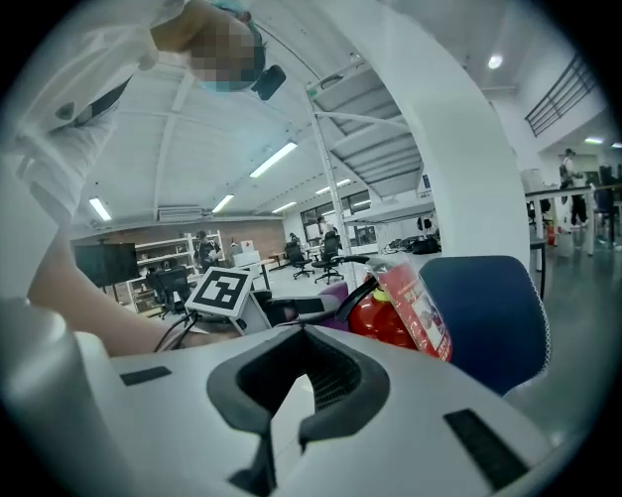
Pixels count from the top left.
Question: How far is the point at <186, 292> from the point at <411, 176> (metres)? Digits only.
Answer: 3.46

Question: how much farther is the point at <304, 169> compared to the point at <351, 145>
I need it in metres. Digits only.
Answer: 2.93

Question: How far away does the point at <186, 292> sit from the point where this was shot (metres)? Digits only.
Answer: 1.94

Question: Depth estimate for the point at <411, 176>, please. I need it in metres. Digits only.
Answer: 1.37

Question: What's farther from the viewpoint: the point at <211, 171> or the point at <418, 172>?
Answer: point at <211, 171>

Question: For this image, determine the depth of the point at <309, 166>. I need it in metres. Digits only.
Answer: 3.59

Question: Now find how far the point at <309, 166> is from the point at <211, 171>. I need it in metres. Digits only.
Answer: 2.31

